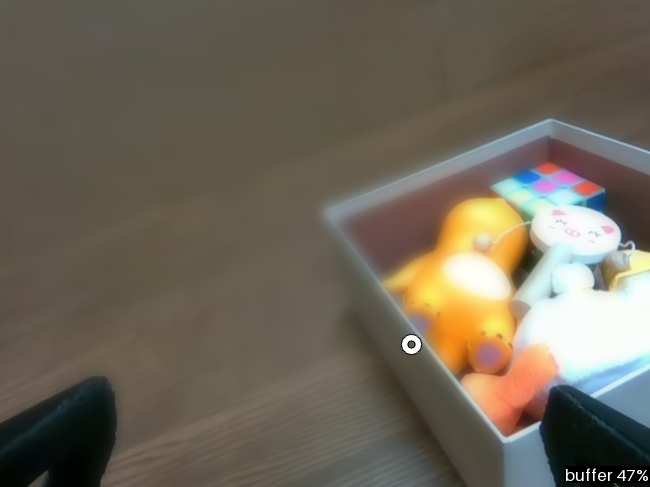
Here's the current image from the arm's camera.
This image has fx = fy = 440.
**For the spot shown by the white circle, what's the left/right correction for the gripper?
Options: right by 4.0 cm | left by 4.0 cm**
right by 4.0 cm

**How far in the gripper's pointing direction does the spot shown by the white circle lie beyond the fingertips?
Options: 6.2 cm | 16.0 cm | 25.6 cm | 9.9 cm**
9.9 cm

